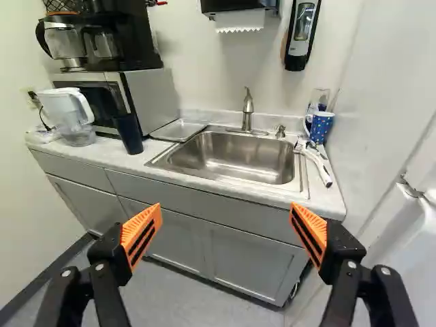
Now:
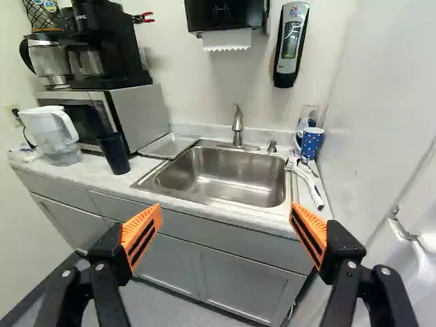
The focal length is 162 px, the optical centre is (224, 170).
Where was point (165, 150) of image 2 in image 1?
[175, 134]
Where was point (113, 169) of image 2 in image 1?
[127, 148]
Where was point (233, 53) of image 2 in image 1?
[245, 35]
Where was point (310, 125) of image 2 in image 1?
[320, 109]
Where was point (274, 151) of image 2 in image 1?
[283, 136]
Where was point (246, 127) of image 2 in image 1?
[255, 112]
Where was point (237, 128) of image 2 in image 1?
[247, 110]
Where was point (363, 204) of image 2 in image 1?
[372, 175]
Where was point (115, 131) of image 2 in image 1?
[129, 112]
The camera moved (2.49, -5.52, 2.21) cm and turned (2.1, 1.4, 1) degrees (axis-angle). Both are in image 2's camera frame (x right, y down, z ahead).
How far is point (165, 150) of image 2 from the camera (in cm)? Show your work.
In image 1: (175, 134)
Lens distortion: small
Without the rotation = (175, 134) rotated by (-2.1, -1.4, -1) degrees = (170, 141)
Parallax in y = 141 - 150 = -9 px, too small to triangulate
Estimated depth ≈ 86.0 cm
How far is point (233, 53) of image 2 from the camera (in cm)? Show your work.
In image 1: (245, 35)
Lens distortion: small
Without the rotation = (245, 35) rotated by (-2.1, -1.4, -1) degrees = (238, 45)
Parallax in y = 45 - 53 = -8 px, too small to triangulate
Estimated depth ≈ 77.9 cm
